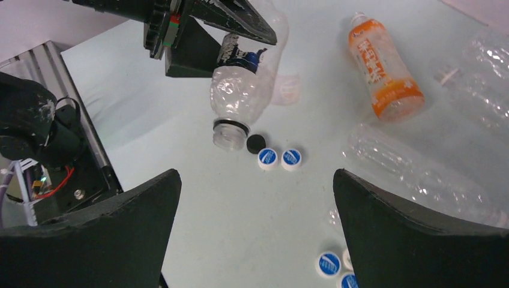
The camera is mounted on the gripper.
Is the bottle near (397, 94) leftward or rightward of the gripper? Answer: Right.
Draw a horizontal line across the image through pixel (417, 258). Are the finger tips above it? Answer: Yes.
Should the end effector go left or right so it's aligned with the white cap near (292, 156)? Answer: Right.
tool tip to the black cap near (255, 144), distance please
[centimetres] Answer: Around 25.1cm.
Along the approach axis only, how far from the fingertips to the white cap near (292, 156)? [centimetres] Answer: Around 14.6cm.
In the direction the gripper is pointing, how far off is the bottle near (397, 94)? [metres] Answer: Around 0.202m.
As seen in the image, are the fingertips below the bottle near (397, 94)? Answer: Yes.
